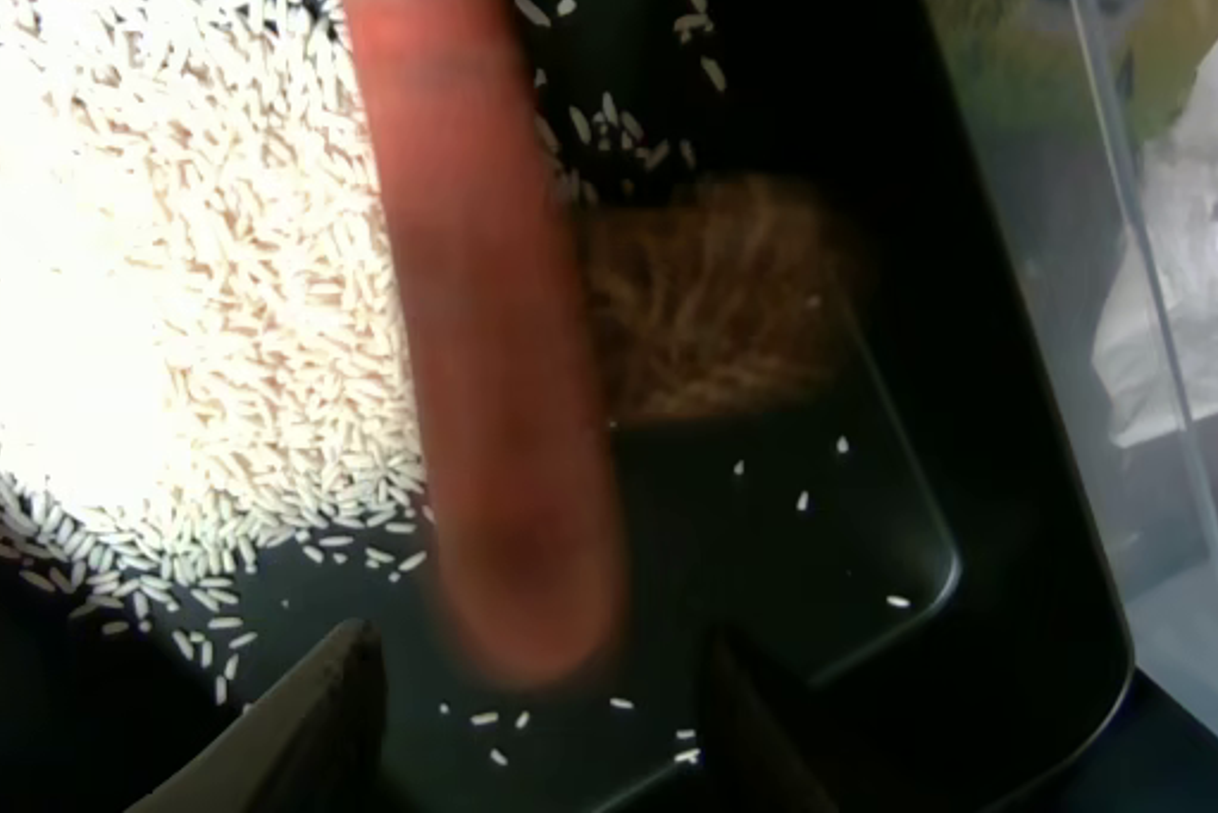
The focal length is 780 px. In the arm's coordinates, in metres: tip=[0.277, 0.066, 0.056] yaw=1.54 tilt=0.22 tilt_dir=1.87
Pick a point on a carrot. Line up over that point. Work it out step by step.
Carrot: at (504, 380)
Spot straight below the gripper: (466, 433)
Gap right in the image ≈ 0.005 m
Gap up in the image ≈ 0.017 m
Image right, in the arm's axes = (cos(yaw), sin(yaw)) = (cos(1.54), sin(1.54)) = (0.031, 1.000)
Image up, in the arm's axes = (-sin(yaw), cos(yaw)) = (-1.000, 0.031)
Move = gap right · image right + gap up · image up = 0.005 · (0.031, 1.000) + 0.017 · (-1.000, 0.031) = (-0.017, 0.006) m
New position = tip + move = (0.277, 0.066) + (-0.017, 0.006) = (0.260, 0.072) m
Distance to move = √((-0.017)² + 0.006²) = 0.018 m
Lined up already (within 0.02 m)? 0.018 < 0.02, so yes
